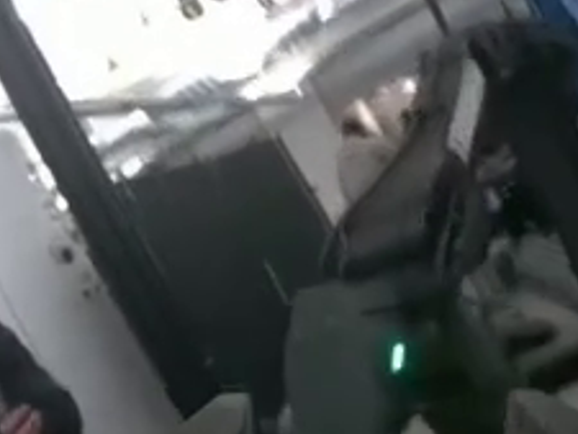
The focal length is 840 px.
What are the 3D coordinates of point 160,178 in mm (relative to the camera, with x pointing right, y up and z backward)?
(-707, 206, -4665)

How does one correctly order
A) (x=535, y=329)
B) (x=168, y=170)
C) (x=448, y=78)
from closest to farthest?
(x=448, y=78)
(x=535, y=329)
(x=168, y=170)

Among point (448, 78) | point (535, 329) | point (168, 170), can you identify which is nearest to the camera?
point (448, 78)

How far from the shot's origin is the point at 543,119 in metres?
0.631

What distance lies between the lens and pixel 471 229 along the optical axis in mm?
424

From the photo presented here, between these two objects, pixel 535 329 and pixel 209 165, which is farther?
pixel 209 165

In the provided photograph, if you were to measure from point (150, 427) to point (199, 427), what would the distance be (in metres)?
4.491

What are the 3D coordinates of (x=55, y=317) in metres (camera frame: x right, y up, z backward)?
(-1.184, -0.513, -4.233)

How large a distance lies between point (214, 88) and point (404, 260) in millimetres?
4495

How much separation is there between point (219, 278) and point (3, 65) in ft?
13.108

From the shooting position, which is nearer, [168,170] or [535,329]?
[535,329]

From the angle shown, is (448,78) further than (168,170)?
No

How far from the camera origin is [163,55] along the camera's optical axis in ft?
15.715

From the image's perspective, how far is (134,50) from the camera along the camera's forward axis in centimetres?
478.7

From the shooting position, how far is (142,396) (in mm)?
4399

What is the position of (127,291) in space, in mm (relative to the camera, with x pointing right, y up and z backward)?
(-140, -65, -725)

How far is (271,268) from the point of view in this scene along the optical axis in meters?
4.777

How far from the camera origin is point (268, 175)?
4878 millimetres

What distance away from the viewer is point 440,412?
0.392m

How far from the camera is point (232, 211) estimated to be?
15.672 ft

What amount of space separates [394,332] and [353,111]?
177.38 inches

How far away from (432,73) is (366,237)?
17.2cm

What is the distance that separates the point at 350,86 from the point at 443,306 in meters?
4.471
